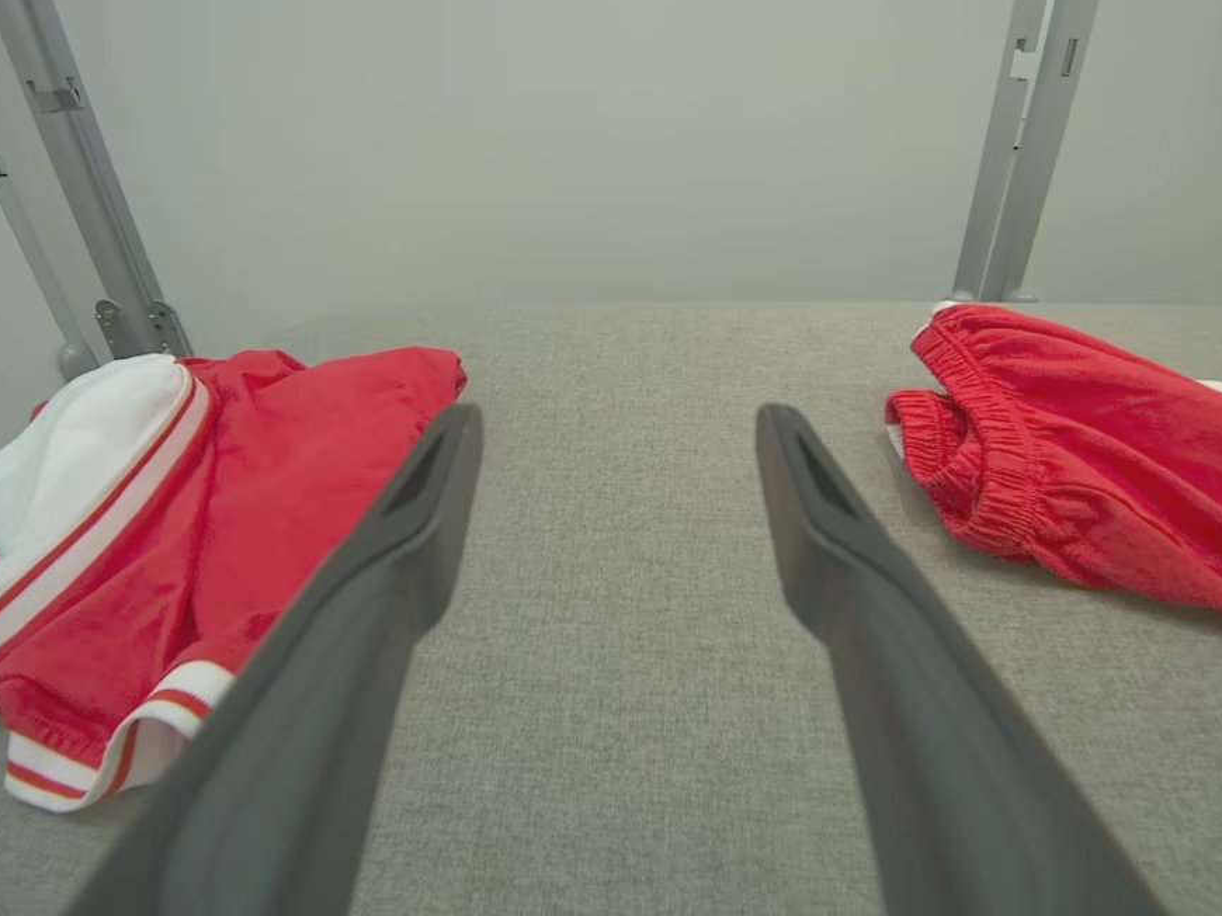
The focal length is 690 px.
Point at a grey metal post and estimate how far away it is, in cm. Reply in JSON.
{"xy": [1049, 63], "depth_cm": 65.3}
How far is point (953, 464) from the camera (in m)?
0.25
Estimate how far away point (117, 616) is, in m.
0.23
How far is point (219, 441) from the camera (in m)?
0.31
